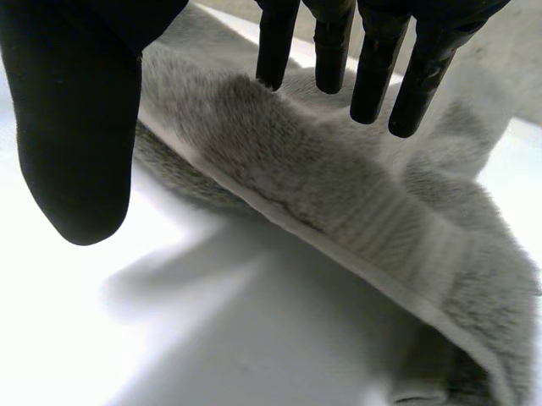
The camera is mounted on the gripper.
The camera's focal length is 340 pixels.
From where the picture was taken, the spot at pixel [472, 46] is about 22.1 in away.
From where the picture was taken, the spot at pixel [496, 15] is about 20.8 in away.
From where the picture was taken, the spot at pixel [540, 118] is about 21.4 in away.
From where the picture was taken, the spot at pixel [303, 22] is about 27.9 in away.
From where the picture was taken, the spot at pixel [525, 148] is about 19.1 in away.
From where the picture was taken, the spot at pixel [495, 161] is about 17.8 in away.
